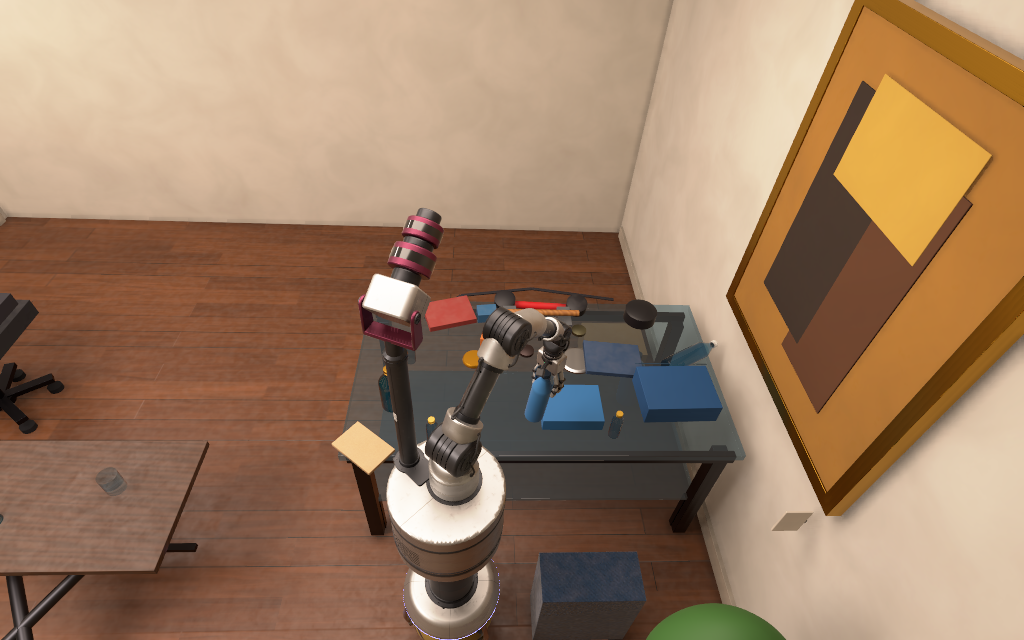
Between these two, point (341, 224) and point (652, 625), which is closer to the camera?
point (652, 625)

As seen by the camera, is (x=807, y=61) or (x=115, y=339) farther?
(x=115, y=339)

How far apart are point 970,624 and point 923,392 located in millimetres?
521

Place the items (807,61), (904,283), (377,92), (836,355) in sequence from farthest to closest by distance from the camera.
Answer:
(377,92) > (807,61) > (836,355) > (904,283)

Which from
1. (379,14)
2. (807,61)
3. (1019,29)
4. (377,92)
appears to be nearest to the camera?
(1019,29)

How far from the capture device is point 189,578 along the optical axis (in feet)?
7.942

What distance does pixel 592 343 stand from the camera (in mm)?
2489

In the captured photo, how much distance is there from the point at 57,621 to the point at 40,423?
112.5cm

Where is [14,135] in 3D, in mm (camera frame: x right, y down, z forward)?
(-3300, -1224, 3710)

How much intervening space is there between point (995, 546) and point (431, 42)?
344.0 centimetres

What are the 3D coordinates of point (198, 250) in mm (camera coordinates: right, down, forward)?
(-2238, -496, 3992)

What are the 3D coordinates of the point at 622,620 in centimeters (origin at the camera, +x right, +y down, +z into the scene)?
(43.0, 116.8, 217.4)

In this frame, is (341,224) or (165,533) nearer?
(165,533)

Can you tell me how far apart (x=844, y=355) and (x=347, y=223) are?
3.570m

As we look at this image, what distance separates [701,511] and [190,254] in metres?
3.698

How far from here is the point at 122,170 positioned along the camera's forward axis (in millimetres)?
3913

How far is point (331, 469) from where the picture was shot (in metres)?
2.827

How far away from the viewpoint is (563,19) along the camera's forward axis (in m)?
3.326

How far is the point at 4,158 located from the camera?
12.535 feet

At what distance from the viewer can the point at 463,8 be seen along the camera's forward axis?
3.266 metres

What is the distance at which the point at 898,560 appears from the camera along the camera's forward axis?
147.7 centimetres

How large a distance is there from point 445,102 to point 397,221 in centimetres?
102.2

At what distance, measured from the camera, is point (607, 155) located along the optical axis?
12.991 ft
